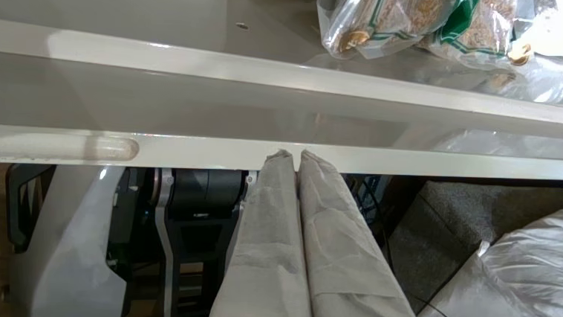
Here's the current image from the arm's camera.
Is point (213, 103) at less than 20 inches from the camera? yes
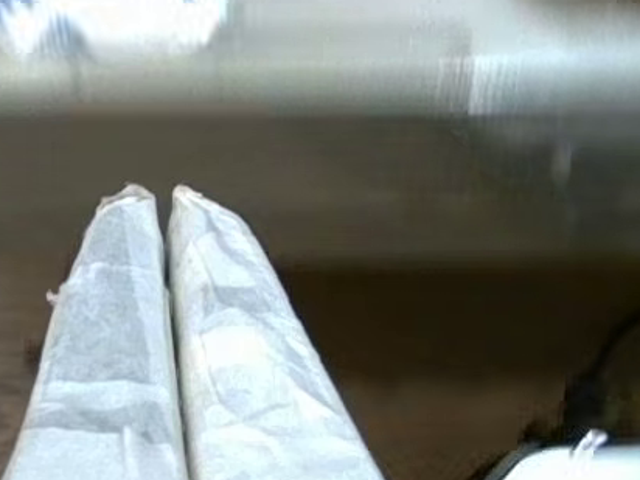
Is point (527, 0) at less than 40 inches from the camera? yes
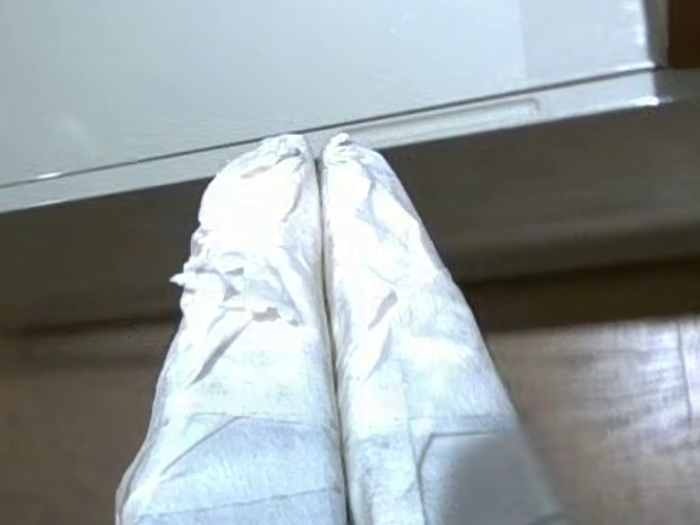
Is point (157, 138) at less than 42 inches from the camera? yes
